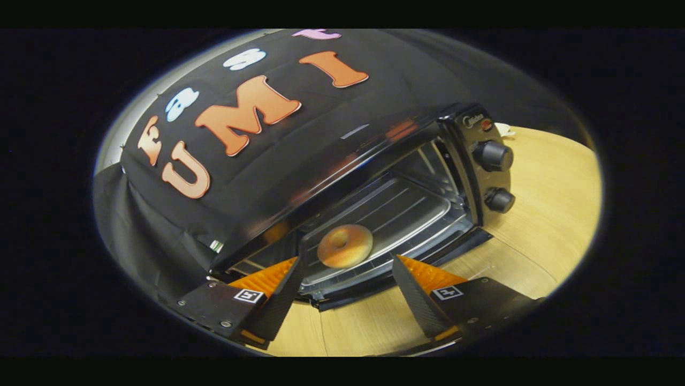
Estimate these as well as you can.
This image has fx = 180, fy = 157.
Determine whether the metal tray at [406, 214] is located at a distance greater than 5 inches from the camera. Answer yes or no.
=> yes
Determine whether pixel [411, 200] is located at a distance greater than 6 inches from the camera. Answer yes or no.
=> yes
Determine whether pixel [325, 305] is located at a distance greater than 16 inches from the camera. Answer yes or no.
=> no
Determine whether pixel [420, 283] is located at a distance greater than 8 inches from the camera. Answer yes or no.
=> no
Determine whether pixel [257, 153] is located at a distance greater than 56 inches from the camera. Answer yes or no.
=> no
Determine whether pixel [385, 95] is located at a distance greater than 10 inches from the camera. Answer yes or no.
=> yes
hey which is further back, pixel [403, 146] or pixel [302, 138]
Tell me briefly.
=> Pixel [302, 138] is further away.
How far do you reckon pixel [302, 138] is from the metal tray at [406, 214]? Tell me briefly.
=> Roughly 22.7 inches in a straight line.
